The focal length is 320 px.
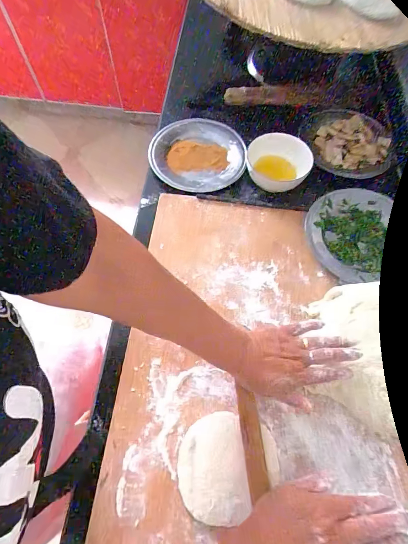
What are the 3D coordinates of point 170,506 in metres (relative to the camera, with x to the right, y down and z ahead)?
(-0.044, 0.304, 0.409)

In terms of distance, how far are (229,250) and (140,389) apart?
276 mm

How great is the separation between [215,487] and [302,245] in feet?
1.32

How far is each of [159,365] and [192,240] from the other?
22.6 centimetres

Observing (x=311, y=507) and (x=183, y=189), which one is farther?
(x=183, y=189)

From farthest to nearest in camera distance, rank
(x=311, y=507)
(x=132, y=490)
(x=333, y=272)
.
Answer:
(x=333, y=272) > (x=132, y=490) > (x=311, y=507)

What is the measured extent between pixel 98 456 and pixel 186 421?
0.13 meters

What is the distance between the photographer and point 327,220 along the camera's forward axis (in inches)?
23.79

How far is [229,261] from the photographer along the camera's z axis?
1.862ft

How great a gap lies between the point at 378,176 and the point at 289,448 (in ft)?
1.82

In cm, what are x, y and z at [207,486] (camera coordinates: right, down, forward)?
(0.5, 27.8, 40.9)

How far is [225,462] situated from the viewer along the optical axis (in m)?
0.42

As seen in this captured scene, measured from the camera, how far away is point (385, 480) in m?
0.42

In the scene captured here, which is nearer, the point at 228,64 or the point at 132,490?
the point at 132,490

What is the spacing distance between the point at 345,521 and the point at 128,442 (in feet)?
0.91

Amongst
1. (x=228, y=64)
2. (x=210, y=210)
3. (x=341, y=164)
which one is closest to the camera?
(x=210, y=210)

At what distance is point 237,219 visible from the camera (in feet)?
1.96

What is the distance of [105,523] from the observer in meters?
0.39

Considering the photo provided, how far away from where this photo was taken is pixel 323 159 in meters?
0.69

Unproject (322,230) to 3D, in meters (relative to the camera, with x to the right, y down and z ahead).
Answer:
(0.222, -0.077, 0.593)

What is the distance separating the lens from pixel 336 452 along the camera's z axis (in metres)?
0.44

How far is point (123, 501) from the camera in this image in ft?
1.33

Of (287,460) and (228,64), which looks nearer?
(287,460)
